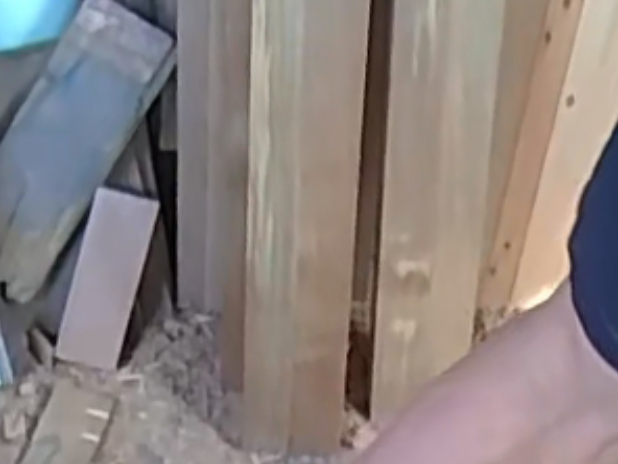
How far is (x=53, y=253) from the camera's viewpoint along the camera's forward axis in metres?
1.476

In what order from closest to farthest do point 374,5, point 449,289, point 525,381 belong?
1. point 525,381
2. point 374,5
3. point 449,289

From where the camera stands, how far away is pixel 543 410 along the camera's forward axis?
0.467 meters

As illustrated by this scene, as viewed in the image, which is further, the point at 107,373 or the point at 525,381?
the point at 107,373

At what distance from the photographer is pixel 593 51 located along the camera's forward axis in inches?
52.90

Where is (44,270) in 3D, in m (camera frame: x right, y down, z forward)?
(-0.332, 0.048, 1.480)

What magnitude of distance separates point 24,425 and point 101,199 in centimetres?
28.2

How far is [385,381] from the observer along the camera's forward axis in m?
1.402

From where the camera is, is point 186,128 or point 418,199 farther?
point 186,128

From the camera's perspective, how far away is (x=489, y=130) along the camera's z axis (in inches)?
52.95

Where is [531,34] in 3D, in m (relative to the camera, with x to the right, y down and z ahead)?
(0.255, -0.226, 1.323)

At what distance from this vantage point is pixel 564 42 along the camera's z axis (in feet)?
4.391

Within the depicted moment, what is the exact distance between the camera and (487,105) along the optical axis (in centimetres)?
133.2

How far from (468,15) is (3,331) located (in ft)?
2.176

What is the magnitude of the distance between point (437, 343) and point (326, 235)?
0.664 feet

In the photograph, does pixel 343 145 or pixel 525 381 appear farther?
pixel 343 145

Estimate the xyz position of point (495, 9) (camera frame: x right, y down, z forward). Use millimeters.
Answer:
(209, -248, 1289)

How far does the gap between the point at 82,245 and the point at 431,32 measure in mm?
499

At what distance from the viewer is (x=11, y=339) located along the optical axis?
1417 mm

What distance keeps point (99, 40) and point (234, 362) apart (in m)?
0.429

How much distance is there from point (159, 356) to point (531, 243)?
492mm

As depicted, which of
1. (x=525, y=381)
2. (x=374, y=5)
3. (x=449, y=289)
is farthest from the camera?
(x=449, y=289)

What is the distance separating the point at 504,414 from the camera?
0.472 metres
